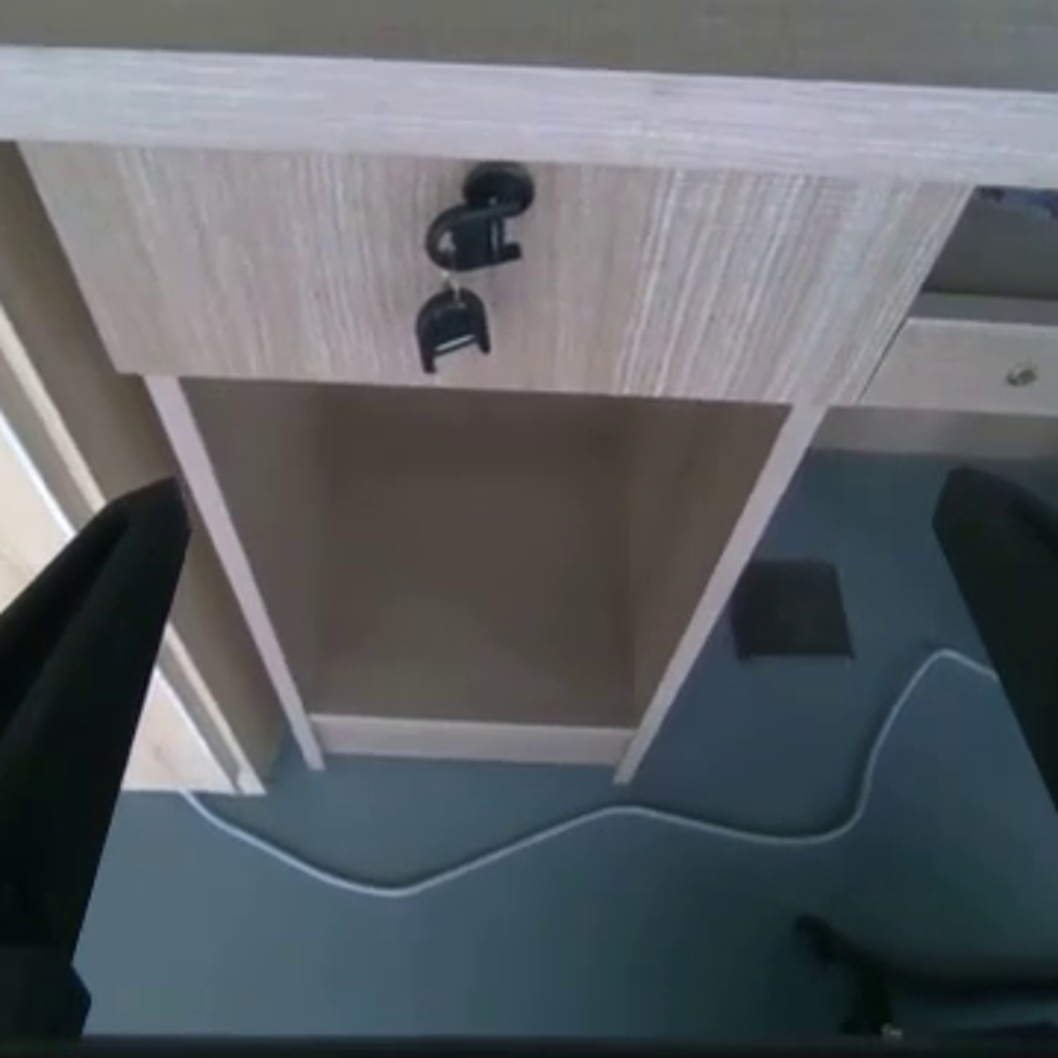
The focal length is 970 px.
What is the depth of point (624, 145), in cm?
25.3
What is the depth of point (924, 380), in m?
0.35
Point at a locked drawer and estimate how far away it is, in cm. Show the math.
Location: (706, 283)
Edge pixels: (73, 257), (912, 293)
Size in the image = √((912 − 73)² + (293 − 257)²) = 840 px
Real size ≈ 27.5 cm
Distance = focal length × real size / size in the image = 970 × 27.5 / 840 = 31.8 cm
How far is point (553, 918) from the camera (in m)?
0.80
